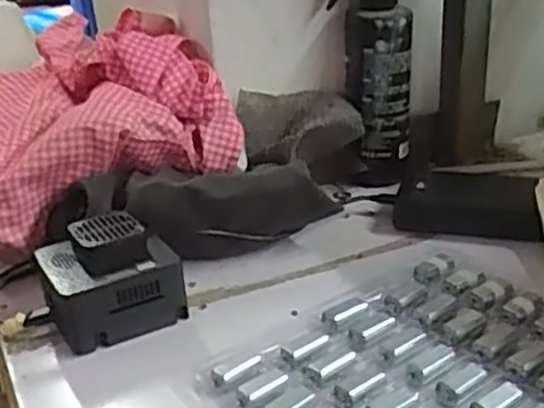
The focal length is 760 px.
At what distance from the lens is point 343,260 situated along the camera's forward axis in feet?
1.820

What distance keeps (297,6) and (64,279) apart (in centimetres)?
31.7

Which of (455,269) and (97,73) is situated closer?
(455,269)

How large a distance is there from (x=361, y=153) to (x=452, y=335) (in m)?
0.253

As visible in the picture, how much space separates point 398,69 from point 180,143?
0.192 m

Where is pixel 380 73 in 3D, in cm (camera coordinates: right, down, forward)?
(9.0, -10.7, 63.6)

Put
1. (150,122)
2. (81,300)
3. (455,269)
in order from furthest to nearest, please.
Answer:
(150,122) → (455,269) → (81,300)

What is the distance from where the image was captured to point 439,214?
23.08 inches

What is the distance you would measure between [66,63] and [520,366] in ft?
1.447

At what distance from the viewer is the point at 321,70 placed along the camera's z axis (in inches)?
26.58

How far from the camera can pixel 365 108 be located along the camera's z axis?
0.645m

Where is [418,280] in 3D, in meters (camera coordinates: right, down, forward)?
(0.099, 0.051, 0.502)

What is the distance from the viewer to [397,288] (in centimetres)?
49.3

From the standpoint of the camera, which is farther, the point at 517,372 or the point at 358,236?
the point at 358,236

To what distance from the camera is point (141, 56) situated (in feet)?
2.023

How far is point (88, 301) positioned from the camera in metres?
0.455

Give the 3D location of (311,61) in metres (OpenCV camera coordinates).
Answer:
(0.035, -0.124, 0.677)

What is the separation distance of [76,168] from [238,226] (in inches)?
4.94

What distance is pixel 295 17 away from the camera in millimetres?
659

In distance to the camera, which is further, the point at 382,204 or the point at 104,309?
the point at 382,204

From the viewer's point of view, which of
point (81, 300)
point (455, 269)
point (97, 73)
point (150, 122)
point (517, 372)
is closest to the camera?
point (517, 372)

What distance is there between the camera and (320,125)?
2.066 feet

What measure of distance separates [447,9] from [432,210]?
19.2cm
